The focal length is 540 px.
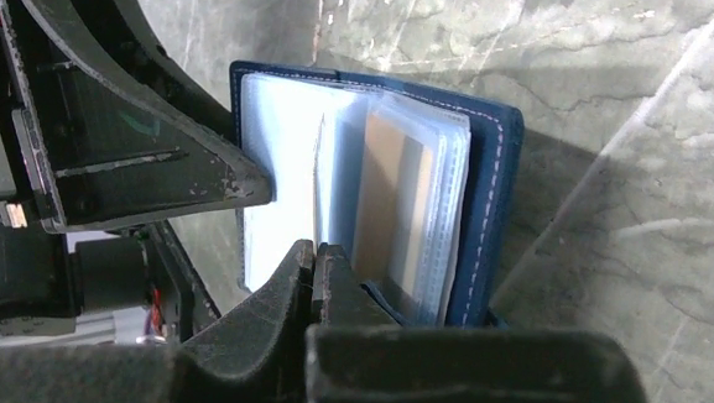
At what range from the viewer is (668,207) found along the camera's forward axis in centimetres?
10.2

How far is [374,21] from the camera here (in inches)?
6.94

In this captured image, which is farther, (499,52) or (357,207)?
(357,207)

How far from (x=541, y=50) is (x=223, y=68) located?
8.74 inches

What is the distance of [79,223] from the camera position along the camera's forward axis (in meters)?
0.20

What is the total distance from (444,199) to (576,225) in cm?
2.9

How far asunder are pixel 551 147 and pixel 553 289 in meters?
0.03

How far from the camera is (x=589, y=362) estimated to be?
34mm

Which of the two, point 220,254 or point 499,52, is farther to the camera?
point 220,254

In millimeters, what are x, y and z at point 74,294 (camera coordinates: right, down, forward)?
(-218, 72, 409)

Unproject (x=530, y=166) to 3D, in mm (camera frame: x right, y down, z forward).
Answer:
(41, -8, 128)

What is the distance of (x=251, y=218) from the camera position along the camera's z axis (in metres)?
0.23

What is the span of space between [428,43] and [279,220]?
0.09 m

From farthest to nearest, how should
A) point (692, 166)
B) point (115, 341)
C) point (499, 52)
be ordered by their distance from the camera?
point (115, 341) → point (499, 52) → point (692, 166)

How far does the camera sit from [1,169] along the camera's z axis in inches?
7.72

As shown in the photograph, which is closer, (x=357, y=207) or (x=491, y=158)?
(x=491, y=158)

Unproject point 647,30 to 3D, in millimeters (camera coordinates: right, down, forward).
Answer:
(55, -33, 102)

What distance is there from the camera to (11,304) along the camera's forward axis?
36.9 cm

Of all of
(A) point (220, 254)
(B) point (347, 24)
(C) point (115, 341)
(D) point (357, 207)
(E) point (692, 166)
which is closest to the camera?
(E) point (692, 166)

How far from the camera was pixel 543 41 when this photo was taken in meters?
0.12

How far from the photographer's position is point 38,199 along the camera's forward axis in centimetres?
20.0
